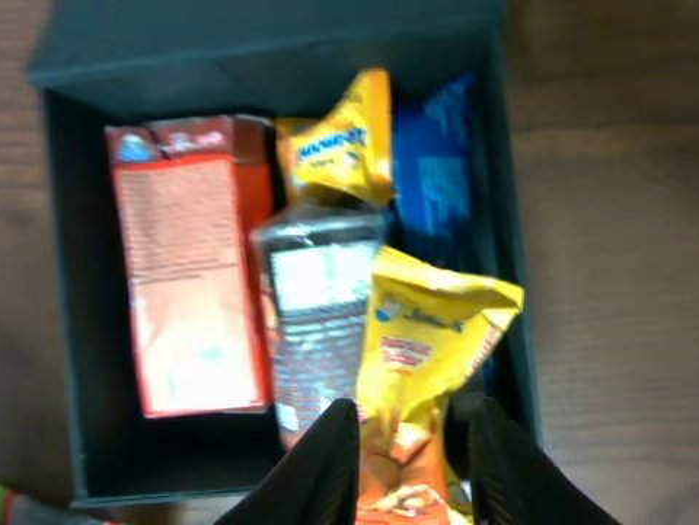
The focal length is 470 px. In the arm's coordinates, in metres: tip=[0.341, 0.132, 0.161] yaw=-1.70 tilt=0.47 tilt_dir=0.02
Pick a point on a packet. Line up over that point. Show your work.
Packet: at (428, 343)
Where the gripper would land: (426, 359)
Gap right in the image: about 0.001 m
Gap up in the image: about 0.006 m
Image right, in the arm's axes = (cos(yaw), sin(yaw)) = (cos(-1.70), sin(-1.70)) = (-0.129, -0.992)
Image up, in the arm's axes = (-sin(yaw), cos(yaw)) = (0.992, -0.129)
Move = gap right * image right + gap up * image up = 0.001 * (-0.129, -0.992) + 0.006 * (0.992, -0.129) = (0.006, -0.002) m
Target = tip + move = (0.341, 0.132) + (0.006, -0.002) = (0.347, 0.130) m
Length of the move = sqrt(0.006^2 + (-0.002)^2) = 0.006 m
Already lined up (within 0.02 m)? 0.006 < 0.02, so yes
